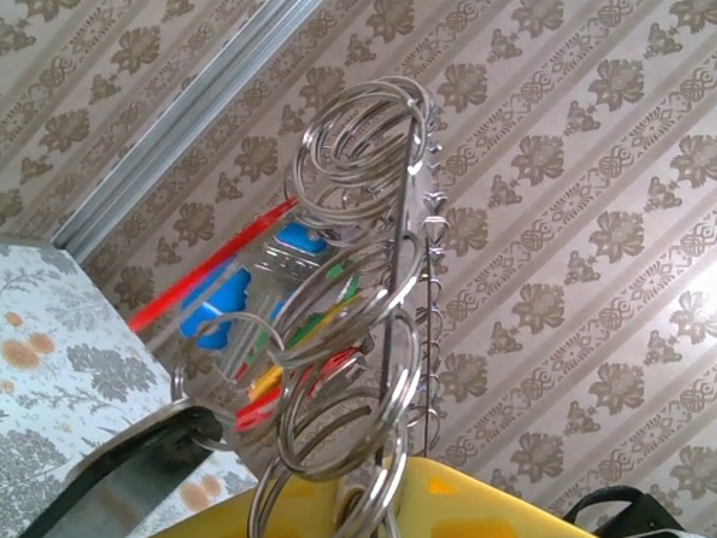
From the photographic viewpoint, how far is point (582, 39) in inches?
28.68

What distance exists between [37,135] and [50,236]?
0.683ft

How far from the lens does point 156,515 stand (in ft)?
1.76

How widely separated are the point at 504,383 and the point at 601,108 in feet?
1.25

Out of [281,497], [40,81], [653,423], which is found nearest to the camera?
[281,497]

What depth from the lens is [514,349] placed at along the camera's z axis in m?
0.73

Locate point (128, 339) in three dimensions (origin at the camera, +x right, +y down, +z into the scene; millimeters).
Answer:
(-313, 97, 746)

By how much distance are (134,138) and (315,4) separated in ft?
1.06

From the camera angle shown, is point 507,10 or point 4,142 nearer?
point 4,142

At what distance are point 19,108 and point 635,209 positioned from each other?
742 millimetres

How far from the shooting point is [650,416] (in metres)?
0.70

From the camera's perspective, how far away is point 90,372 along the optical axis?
0.63 metres

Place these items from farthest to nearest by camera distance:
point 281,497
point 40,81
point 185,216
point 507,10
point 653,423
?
point 185,216
point 507,10
point 653,423
point 40,81
point 281,497

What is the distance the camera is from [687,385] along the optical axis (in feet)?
2.26

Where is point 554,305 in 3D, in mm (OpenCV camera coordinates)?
(256, 49, 723)

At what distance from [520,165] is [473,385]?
29.9 centimetres

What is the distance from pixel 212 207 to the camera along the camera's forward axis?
32.12 inches

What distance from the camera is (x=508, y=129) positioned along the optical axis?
74.2cm

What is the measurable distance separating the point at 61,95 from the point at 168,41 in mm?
148

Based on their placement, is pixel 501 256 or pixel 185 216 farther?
pixel 185 216

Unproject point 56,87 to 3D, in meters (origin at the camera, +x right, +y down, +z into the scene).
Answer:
(-0.341, -0.204, 0.621)

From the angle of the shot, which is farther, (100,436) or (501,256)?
(501,256)

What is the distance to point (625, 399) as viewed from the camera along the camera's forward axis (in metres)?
0.70
